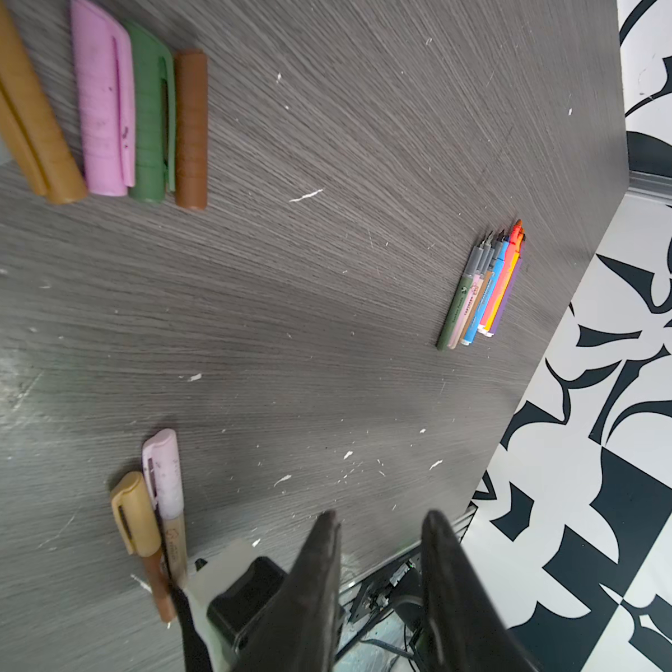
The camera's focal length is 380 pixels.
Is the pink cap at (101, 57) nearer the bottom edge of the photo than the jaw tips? No.
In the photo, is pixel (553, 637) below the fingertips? Yes.
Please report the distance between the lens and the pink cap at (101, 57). 0.128 m.
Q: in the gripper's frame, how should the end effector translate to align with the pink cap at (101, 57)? 0.094 m left / 0.106 m up.
